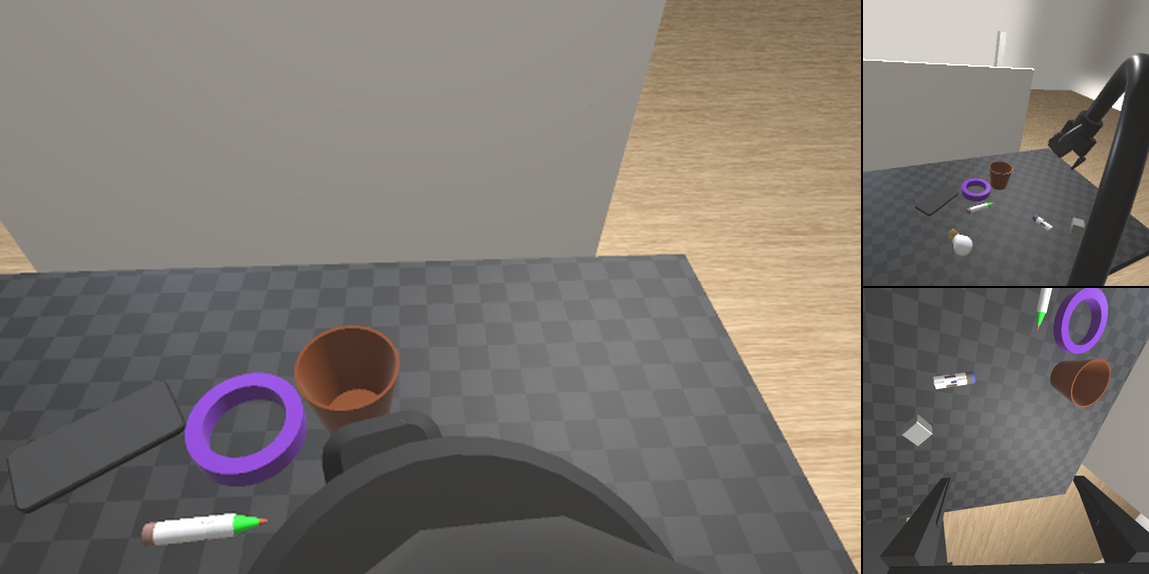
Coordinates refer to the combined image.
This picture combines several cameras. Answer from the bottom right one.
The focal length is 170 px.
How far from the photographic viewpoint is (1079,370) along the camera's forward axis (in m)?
0.307

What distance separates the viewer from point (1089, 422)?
51.6 centimetres

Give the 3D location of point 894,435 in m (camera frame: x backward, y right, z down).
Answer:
(-0.311, -0.211, 0.010)

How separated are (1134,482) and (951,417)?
0.775 metres

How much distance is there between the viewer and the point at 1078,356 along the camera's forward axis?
0.391 meters

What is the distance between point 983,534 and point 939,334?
233.5 cm

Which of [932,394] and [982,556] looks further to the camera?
[982,556]

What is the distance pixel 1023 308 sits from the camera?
0.298m

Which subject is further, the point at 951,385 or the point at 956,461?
the point at 956,461

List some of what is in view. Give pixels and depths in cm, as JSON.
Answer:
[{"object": "cube", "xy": [917, 430], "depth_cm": 28.8}, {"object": "cup", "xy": [1084, 381], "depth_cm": 38.5}, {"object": "marker", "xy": [1043, 305], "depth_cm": 29.3}, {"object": "battery", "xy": [954, 379], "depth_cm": 28.8}]

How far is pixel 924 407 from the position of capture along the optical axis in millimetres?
309

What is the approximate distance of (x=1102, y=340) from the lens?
39.6 centimetres

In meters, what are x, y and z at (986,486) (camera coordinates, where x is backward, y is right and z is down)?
(-0.475, -0.055, 0.156)

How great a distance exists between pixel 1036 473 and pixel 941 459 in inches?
11.66

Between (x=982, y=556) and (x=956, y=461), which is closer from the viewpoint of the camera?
(x=956, y=461)

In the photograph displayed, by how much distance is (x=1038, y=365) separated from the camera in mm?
362

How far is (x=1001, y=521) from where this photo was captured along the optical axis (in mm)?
2120

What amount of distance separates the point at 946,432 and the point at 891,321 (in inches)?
7.90
